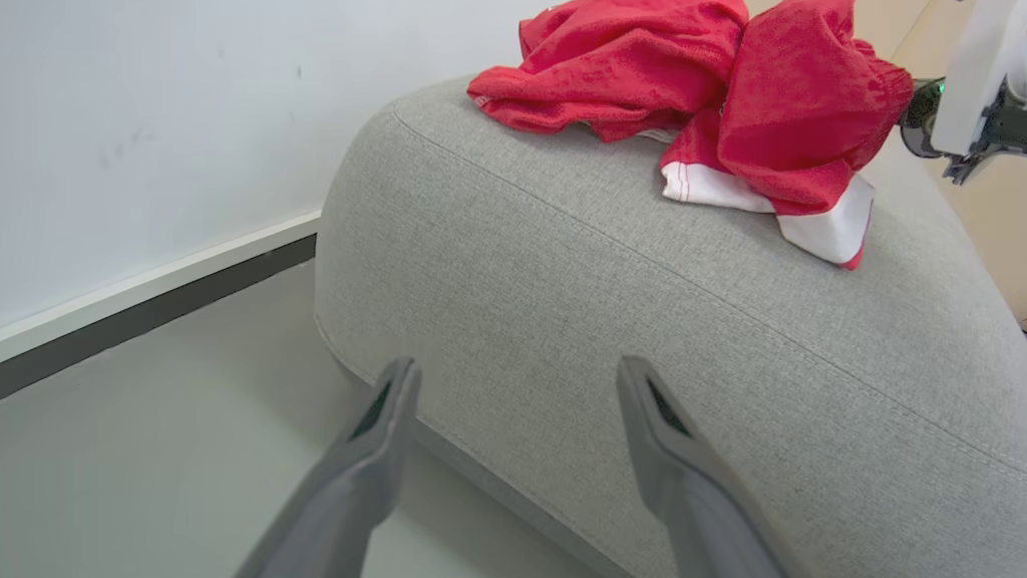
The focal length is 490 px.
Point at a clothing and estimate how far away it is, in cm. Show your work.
Position in the image: (650, 57)
Opposite edges: (549, 9), (882, 142)
Apparent size = sqrt((882 - 549)^2 + (142 - 9)^2) = 359 px
Actual size: about 23.8 cm
Distance = focal length * actual size / apparent size = 490 * 23.8 / 359 = 32.5 cm
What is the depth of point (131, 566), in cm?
36.9
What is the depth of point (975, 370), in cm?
27.3
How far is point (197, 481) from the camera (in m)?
0.433
